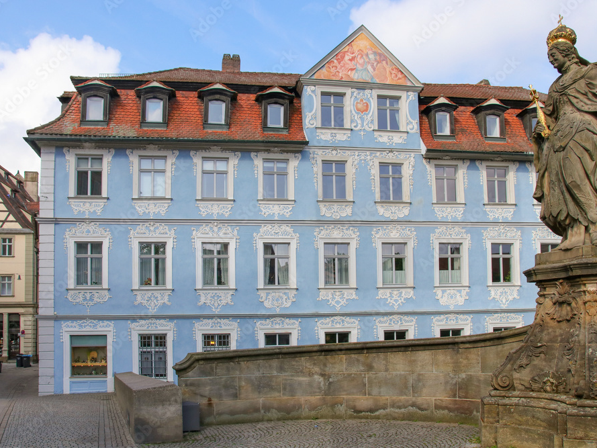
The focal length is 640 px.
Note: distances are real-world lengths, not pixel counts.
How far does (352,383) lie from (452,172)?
1423cm

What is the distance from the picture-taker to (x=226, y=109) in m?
22.1

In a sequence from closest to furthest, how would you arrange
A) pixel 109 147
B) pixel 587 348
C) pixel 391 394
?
1. pixel 587 348
2. pixel 391 394
3. pixel 109 147

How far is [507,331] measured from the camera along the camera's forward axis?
9.17m

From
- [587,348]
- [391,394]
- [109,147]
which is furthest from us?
[109,147]

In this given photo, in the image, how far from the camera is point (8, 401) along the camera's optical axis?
17.2 meters

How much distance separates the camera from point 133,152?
21.3 metres

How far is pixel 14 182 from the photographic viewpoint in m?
53.0

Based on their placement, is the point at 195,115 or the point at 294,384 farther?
the point at 195,115

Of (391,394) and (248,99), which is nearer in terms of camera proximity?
(391,394)

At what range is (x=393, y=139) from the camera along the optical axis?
22665 millimetres

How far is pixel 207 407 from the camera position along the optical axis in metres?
10.4

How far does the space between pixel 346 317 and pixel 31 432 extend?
12494 millimetres

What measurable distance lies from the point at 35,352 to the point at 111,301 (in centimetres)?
2524

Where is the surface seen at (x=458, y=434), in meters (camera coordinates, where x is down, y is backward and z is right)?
(2.89, -8.77, 2.20)

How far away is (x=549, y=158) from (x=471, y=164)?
1586cm

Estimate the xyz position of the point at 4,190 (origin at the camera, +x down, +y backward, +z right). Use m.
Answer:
(-2.27, -43.17, -19.86)

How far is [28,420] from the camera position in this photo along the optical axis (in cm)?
1243

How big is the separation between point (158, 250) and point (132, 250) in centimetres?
84

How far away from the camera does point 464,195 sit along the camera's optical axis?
2289 cm

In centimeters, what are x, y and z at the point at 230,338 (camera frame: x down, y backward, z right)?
(374, -2098, -225)

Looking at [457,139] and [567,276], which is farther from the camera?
[457,139]

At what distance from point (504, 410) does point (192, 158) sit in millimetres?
16099
